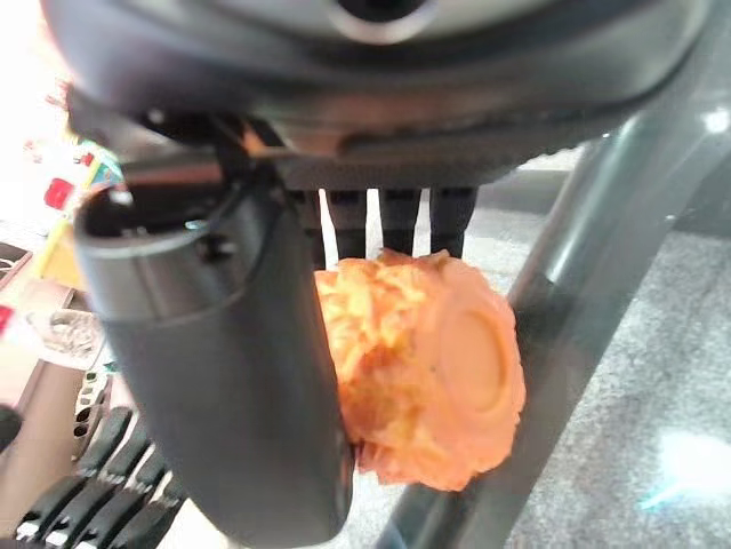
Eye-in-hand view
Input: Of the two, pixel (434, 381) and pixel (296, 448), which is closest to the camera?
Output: pixel (296, 448)
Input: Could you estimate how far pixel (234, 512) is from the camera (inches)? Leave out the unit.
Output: 2.5
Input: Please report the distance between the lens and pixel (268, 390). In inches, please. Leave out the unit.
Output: 2.1
